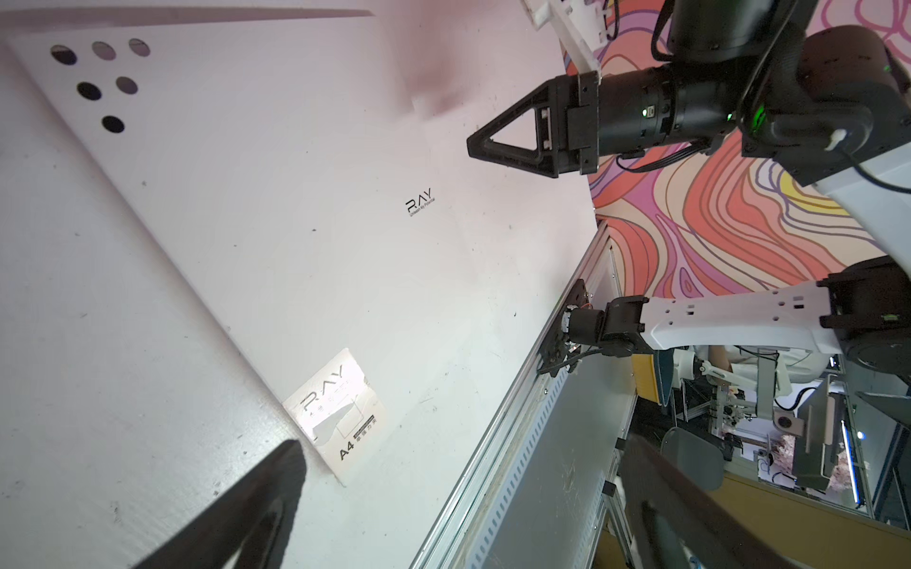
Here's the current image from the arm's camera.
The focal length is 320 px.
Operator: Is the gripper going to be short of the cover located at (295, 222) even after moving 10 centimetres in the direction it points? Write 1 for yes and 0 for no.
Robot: 1
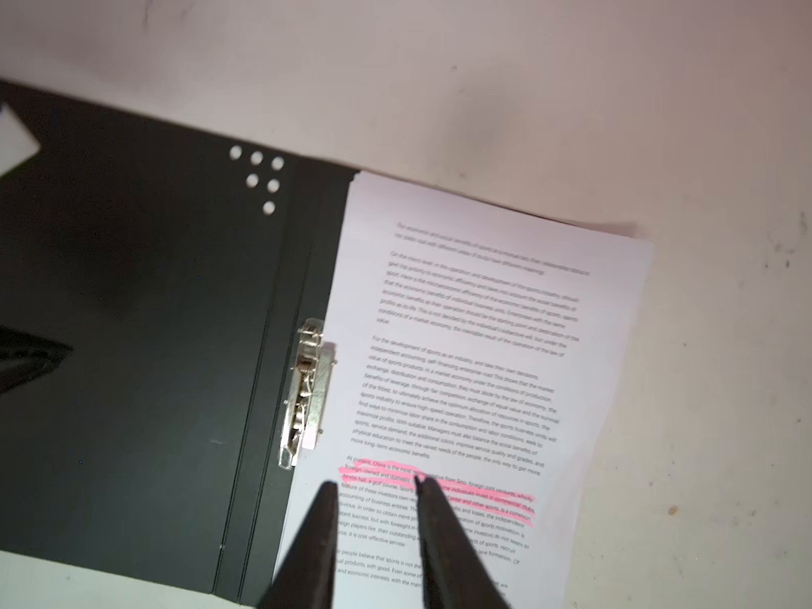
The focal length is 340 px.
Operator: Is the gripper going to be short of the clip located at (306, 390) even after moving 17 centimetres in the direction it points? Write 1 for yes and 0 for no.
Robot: 0
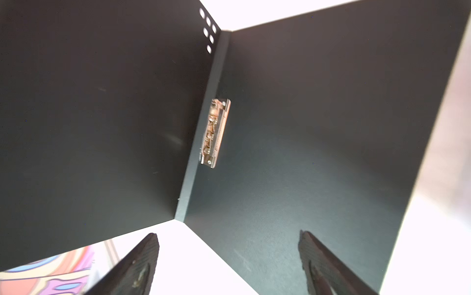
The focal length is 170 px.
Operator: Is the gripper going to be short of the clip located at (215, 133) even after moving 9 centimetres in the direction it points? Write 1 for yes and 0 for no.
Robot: 1
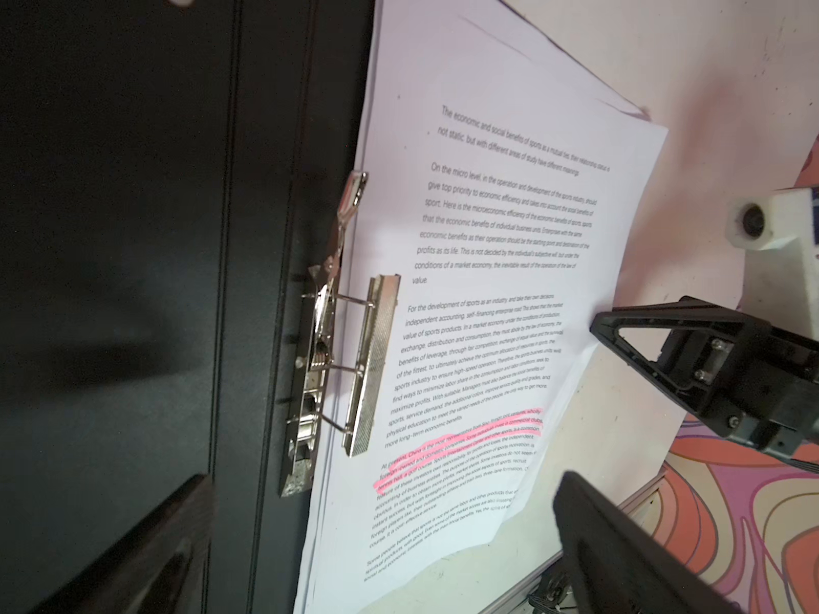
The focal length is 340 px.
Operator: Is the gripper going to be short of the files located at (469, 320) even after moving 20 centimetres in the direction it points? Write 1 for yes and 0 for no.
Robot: 0
